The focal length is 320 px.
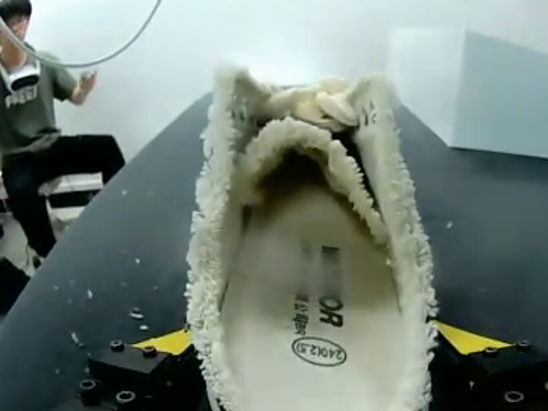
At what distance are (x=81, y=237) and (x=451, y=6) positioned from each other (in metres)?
1.704

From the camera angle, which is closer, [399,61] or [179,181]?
[179,181]

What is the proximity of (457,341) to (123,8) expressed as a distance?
179.2 cm

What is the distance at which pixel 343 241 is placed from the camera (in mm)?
133

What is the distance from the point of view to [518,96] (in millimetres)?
283

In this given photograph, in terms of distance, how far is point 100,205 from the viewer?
0.815 ft

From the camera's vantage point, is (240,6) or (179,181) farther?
(240,6)

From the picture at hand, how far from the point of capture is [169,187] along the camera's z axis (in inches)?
10.55

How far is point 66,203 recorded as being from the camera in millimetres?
1803

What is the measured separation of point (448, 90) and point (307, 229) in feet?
1.005

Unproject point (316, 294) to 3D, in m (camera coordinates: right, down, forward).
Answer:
(0.015, 0.033, 0.114)

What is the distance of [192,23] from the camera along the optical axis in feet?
4.363

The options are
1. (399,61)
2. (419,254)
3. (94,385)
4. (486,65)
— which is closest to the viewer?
(94,385)

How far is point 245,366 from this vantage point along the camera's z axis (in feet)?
0.278

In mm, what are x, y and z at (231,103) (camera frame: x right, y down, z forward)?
(-16, -37, 114)

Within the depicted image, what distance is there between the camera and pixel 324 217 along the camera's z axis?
142 mm

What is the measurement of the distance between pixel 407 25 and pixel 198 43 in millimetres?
1000

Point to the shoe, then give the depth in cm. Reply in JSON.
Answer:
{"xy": [308, 311], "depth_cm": 10.7}
